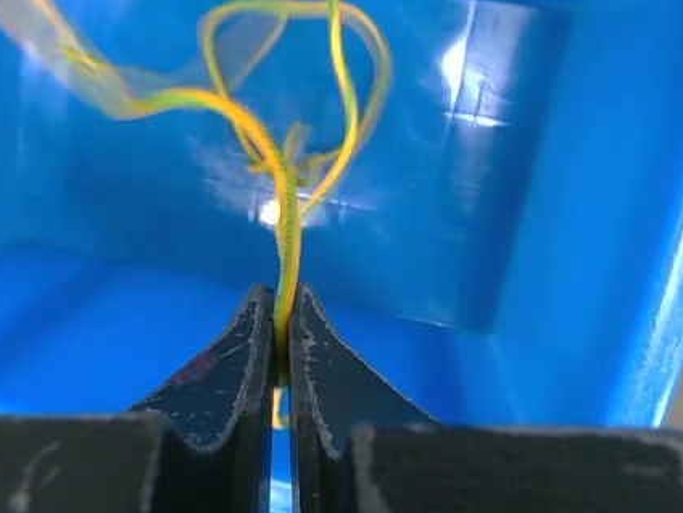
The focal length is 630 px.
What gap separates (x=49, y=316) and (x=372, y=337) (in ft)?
0.388

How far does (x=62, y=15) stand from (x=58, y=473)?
0.246 m

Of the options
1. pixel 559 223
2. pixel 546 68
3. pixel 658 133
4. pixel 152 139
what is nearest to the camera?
pixel 658 133

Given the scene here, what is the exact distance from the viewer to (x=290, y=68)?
23.4 centimetres

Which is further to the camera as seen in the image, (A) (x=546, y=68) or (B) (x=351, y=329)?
(B) (x=351, y=329)

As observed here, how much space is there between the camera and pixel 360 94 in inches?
9.20

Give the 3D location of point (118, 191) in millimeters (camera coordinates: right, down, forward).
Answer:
(-93, -27, 255)

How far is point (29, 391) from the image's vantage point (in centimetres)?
17.0

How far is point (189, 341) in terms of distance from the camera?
0.700 ft

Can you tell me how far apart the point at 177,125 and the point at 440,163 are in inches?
4.09

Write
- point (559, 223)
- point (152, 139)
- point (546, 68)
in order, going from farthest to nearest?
1. point (152, 139)
2. point (546, 68)
3. point (559, 223)

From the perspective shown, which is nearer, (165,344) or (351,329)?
(165,344)

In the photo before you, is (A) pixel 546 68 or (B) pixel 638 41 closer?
(B) pixel 638 41

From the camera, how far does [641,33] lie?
15.9cm

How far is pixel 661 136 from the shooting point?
14.1 centimetres

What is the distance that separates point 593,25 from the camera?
199 mm

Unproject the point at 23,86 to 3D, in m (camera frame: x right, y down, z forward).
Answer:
(-0.129, -0.069, 0.243)

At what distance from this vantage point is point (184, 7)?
22.9cm

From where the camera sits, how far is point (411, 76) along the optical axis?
23.1 centimetres

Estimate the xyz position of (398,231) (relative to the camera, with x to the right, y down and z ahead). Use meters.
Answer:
(0.022, -0.010, 0.250)

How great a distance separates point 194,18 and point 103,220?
0.301ft

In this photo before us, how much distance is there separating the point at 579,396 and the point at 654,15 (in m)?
0.095

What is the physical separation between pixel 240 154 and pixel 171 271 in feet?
0.195
